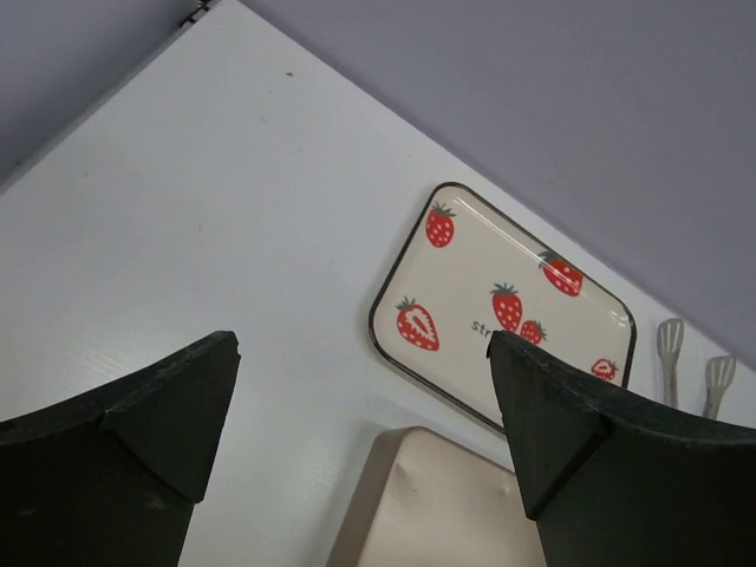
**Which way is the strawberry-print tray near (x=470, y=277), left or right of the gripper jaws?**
Should be right.

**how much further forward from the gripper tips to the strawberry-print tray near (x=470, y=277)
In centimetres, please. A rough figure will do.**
29 centimetres forward.

